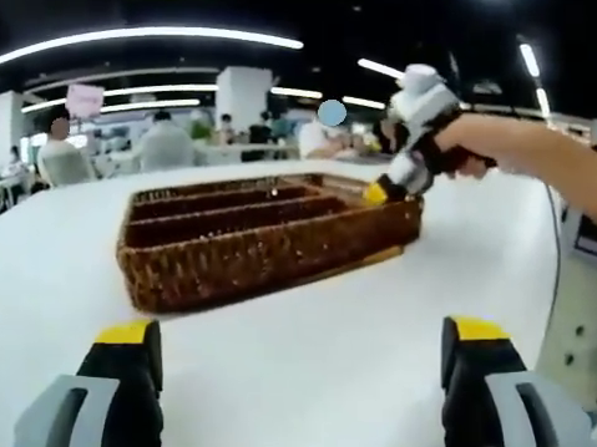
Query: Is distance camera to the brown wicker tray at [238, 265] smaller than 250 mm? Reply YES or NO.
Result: YES
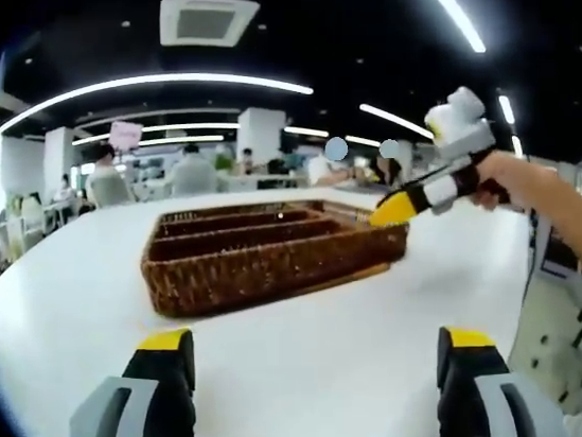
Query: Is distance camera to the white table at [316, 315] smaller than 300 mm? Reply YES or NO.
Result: YES
